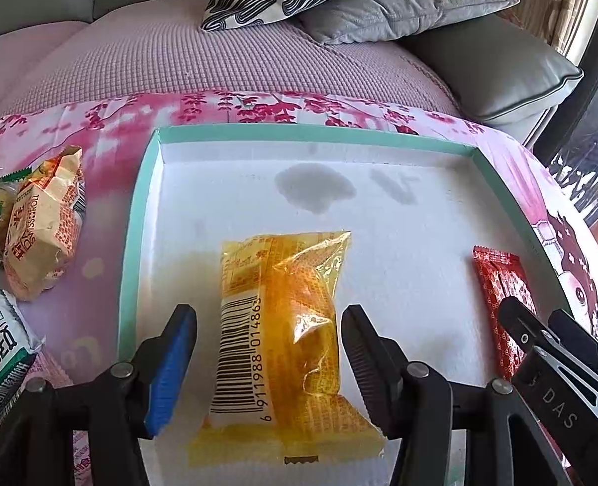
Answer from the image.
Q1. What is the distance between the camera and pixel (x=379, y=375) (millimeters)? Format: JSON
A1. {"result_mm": 80}

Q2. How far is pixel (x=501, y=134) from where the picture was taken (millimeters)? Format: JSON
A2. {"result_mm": 369}

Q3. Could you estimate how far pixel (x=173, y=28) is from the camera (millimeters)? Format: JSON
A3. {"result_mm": 343}

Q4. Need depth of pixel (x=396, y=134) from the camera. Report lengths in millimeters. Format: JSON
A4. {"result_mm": 232}

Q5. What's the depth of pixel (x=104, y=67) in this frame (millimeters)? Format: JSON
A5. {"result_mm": 278}

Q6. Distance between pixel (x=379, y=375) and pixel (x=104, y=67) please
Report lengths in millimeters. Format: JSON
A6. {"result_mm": 417}

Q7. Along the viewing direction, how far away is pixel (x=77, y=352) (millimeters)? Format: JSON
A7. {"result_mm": 120}

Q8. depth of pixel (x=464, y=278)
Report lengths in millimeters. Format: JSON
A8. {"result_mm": 196}

